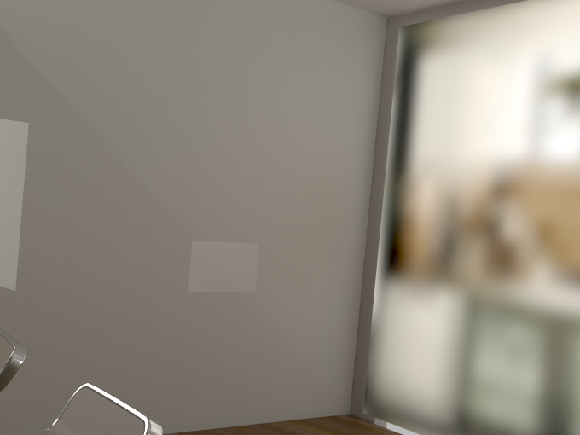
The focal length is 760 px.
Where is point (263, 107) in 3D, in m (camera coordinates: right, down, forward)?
(-0.16, -0.68, 4.66)

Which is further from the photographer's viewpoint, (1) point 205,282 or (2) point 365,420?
(2) point 365,420

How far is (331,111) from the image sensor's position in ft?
16.3

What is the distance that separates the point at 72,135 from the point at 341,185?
1832mm

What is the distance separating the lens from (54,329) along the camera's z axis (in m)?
3.98

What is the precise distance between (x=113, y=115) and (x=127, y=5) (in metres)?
0.60

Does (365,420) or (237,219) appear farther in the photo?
(365,420)

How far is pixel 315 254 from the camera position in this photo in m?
4.96

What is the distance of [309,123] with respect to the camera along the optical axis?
4.87 metres

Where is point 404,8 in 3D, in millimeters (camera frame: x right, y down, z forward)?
(758, -1376, 4964)

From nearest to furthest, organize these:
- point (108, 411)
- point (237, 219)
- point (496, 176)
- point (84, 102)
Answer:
point (108, 411), point (84, 102), point (496, 176), point (237, 219)

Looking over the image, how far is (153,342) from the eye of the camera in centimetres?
431

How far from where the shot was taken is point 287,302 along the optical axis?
4.85 m

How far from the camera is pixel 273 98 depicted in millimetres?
4703

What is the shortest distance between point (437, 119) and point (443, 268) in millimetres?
938

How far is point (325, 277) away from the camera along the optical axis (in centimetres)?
502

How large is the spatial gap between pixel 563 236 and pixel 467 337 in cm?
86

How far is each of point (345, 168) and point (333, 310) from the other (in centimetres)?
96

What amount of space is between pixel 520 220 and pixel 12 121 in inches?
107

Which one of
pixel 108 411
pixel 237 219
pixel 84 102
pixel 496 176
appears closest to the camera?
pixel 108 411

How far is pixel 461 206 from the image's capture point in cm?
451

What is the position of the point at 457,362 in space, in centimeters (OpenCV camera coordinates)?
(100, 86, 444)

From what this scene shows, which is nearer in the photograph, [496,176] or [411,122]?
[496,176]
